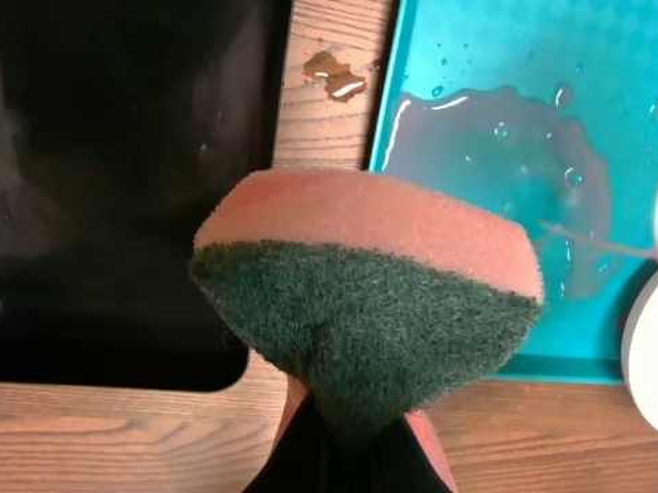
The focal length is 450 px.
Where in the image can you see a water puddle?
(496, 165)

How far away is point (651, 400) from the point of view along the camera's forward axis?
368 mm

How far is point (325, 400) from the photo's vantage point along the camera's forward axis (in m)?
0.072

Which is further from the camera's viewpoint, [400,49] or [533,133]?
[533,133]

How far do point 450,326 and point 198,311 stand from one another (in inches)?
10.81

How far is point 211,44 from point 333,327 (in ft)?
0.798

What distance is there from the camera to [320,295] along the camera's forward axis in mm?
64

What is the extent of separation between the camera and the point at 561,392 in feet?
1.259

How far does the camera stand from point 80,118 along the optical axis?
0.265 m

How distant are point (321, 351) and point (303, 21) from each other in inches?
9.72

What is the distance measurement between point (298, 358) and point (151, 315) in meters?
0.268

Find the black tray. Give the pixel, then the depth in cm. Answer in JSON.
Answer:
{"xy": [100, 165], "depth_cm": 27.5}

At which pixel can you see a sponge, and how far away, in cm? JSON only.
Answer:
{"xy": [366, 289], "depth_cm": 6.2}

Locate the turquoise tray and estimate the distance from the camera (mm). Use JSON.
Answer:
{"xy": [455, 56], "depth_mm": 279}

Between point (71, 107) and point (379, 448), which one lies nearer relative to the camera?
point (379, 448)

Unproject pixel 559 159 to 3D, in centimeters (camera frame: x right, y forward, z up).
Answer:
(16.4, 30.9, 6.2)

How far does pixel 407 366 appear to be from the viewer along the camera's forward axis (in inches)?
2.68

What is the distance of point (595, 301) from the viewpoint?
1.157 feet

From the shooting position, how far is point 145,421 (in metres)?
0.341

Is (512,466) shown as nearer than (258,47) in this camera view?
No

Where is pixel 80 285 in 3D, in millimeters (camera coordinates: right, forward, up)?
(-164, 298, -26)
